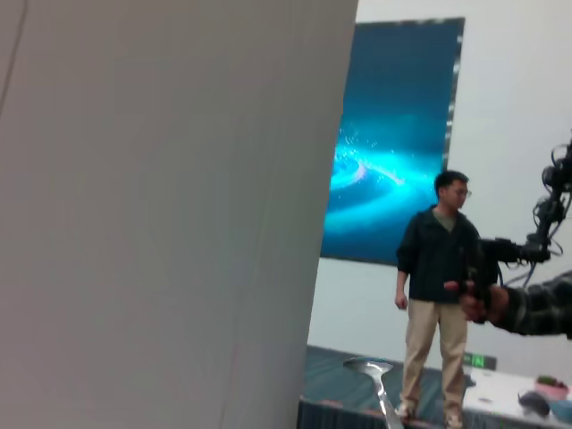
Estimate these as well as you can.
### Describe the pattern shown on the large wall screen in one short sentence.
It shows a glowing, galaxy-like swirl.

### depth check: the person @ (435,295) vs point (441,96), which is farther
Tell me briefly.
Given the person @ (435,295) and point (441,96), the farther one from the lens is point (441,96).

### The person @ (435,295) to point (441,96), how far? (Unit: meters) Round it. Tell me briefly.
The estimated distance from point (441,96) to the person @ (435,295) is 1.6 m.

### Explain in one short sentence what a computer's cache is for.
A cache keeps frequently used data close at hand so it can be accessed faster.

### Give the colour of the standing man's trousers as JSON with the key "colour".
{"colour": "beige"}

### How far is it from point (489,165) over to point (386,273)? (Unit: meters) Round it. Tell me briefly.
As the crow flies, point (489,165) to point (386,273) is 0.9 m.

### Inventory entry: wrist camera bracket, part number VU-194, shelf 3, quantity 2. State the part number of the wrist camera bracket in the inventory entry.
VU-194

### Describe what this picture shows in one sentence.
A man in a dark jacket stands in a room with a large screen on the wall, while another person's arm reaches in from the right near a black robotic arm and a big pale surface fills the left side.

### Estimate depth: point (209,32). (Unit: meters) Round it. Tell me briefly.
Point (209,32) has a depth from the camera of 0.6 m.

